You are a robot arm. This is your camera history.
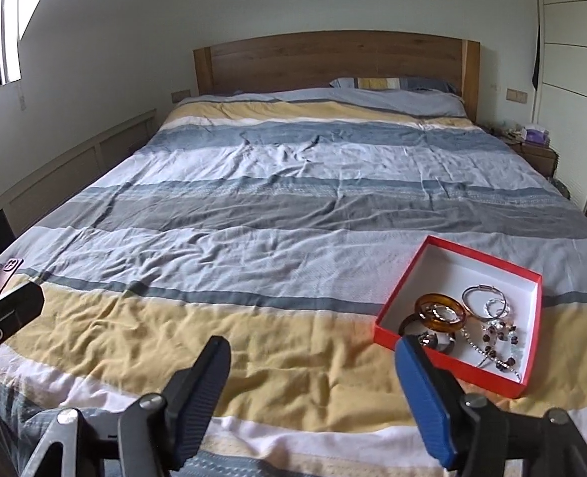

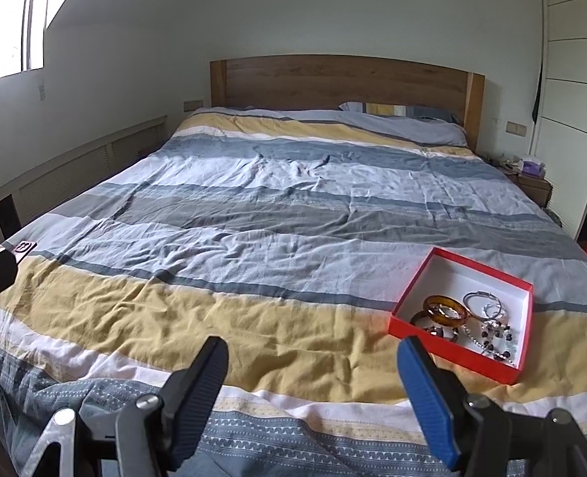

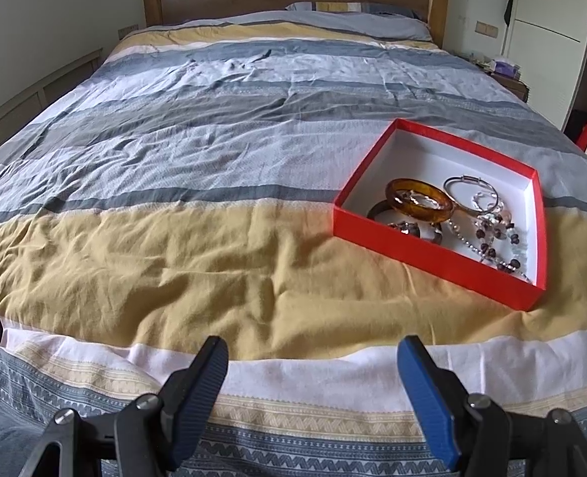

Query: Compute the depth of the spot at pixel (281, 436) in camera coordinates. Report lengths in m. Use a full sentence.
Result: From where the picture was taken, the spot at pixel (281, 436) is about 0.146 meters away.
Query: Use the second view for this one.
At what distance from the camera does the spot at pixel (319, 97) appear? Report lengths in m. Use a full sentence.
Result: The range from the camera to the spot at pixel (319, 97) is 1.885 meters.
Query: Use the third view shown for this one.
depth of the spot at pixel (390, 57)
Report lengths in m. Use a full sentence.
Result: The camera sees the spot at pixel (390, 57) at a depth of 0.889 meters.
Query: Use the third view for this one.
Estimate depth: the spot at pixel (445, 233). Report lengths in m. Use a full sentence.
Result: The distance between the lens and the spot at pixel (445, 233) is 0.284 meters.
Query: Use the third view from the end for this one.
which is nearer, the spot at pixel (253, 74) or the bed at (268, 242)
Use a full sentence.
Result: Checking the spot at pixel (253, 74) against the bed at (268, 242), the one with less depth is the bed at (268, 242).
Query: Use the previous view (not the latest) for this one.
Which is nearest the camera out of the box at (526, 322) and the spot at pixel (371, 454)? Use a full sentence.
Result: Looking at the box at (526, 322) and the spot at pixel (371, 454), what sits nearer the lens is the spot at pixel (371, 454).
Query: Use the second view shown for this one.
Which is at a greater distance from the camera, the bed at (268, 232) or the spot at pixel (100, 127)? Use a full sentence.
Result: Between the spot at pixel (100, 127) and the bed at (268, 232), the one that lies farther from the camera is the spot at pixel (100, 127).
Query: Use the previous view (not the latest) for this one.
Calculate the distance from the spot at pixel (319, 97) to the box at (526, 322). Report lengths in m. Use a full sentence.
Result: In the real scene, the spot at pixel (319, 97) and the box at (526, 322) are separated by 1.860 meters, point to point.
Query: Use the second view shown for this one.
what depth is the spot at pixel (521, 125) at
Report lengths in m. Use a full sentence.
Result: Measured from the camera, the spot at pixel (521, 125) is 1.661 meters away.
